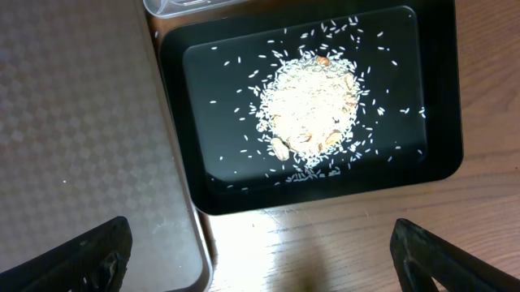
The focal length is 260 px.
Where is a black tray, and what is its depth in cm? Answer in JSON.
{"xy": [416, 23], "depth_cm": 26.9}
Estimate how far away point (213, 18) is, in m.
0.27
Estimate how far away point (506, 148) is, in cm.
29.2
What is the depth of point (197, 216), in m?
0.31
